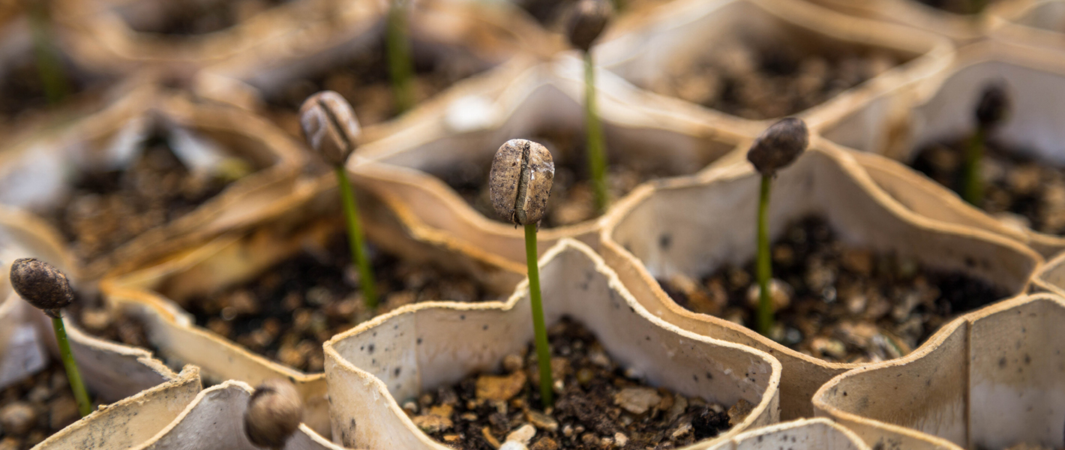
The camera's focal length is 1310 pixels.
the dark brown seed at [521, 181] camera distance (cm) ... 17
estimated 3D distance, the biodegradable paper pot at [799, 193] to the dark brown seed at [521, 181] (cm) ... 7
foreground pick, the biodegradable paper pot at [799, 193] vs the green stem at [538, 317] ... green stem
